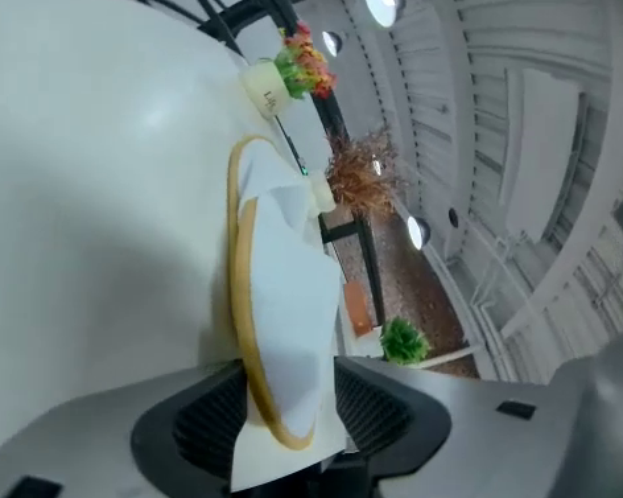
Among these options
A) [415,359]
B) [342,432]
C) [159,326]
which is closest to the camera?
[159,326]

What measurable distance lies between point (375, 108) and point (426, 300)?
5269mm

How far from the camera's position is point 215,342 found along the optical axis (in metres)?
0.099

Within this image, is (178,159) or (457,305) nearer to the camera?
(178,159)

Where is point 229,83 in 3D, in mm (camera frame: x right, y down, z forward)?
(-130, -285, 268)

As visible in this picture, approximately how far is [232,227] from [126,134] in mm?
101

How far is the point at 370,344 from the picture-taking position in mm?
820

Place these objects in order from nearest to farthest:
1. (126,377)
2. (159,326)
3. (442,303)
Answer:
(126,377) → (159,326) → (442,303)

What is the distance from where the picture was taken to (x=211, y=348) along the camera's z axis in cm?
9.4

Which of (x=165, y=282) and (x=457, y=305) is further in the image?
(x=457, y=305)

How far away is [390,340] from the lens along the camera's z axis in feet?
2.463

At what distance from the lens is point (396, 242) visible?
5.164m

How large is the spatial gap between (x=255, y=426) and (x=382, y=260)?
5.121 m

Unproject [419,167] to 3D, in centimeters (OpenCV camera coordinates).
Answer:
(278.2, -209.6, 474.4)

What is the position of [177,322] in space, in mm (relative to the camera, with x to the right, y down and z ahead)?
(-64, 36, 79)

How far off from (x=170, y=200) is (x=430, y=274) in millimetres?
5037

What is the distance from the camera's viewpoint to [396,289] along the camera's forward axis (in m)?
4.241

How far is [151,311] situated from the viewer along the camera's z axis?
0.221 feet

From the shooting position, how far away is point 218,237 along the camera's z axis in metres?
0.137

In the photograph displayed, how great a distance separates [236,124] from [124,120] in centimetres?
19.9

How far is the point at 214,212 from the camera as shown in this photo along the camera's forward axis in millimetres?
141

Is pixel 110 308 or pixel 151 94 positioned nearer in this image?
pixel 110 308

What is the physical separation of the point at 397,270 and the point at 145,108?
5.027m
